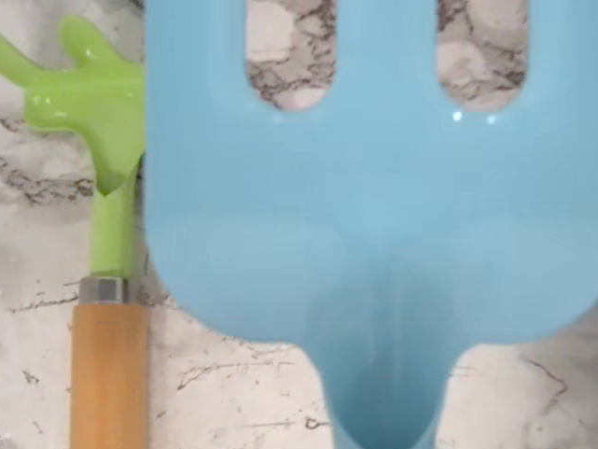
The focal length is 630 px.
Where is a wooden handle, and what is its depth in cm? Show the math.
Pixel: (111, 414)
Edges: (69, 442), (145, 443)
Size in the image = sqrt((145 - 69)^2 + (443 - 442)^2) = 76 px
Actual size ≈ 2.2 cm
Depth = focal length * actual size / size in the image = 630 * 2.2 / 76 = 18.2 cm
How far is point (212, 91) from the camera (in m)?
0.083
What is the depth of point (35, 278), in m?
0.221
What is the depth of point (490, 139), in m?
0.084
